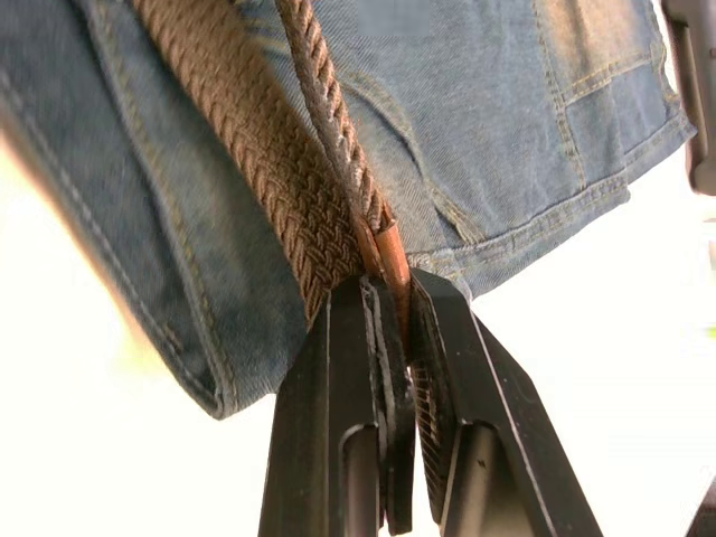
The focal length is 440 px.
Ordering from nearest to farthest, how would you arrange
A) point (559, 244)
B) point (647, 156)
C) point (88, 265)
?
point (88, 265)
point (559, 244)
point (647, 156)

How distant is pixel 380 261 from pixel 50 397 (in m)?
0.089

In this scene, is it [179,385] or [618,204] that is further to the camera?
[618,204]

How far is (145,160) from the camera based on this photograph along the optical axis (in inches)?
4.55

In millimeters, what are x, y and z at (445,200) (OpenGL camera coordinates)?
(40, 30, -200)

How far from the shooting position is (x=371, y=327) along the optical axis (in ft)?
0.239

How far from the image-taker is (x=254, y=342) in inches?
5.09

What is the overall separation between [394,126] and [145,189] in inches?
4.11

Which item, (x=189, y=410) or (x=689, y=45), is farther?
(x=689, y=45)

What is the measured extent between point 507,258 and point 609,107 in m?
0.181

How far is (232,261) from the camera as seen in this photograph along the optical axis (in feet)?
0.414

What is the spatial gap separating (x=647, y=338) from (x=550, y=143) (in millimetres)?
203

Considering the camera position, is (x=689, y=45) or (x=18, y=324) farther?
(x=689, y=45)

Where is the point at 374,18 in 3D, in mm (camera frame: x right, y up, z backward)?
(7, 101, -177)

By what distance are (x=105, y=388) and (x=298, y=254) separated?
6.3 centimetres

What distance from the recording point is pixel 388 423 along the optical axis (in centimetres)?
6.2

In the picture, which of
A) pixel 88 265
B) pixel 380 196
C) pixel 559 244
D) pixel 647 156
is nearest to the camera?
pixel 380 196

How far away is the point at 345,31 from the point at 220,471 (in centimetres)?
15.9

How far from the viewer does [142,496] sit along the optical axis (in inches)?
4.61

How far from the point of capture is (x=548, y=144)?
26.2 cm

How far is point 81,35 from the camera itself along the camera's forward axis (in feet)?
0.354

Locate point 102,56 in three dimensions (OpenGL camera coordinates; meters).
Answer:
(-0.064, 0.053, -0.110)

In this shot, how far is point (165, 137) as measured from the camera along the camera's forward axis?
118mm
